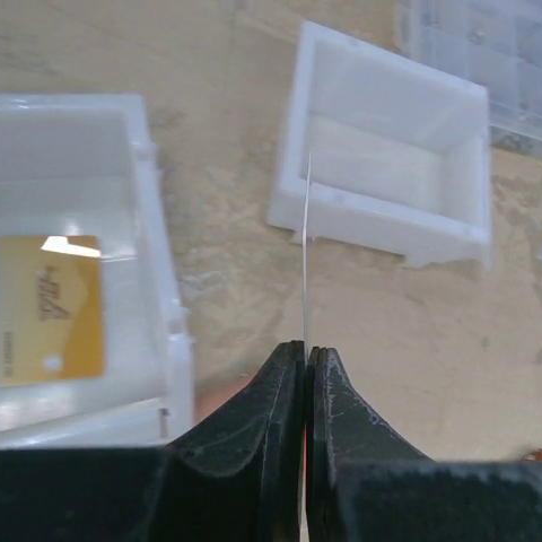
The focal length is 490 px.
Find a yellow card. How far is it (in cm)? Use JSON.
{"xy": [50, 270], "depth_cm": 28.4}
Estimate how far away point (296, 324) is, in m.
0.339
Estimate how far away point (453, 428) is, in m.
0.366
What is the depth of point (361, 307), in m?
0.361
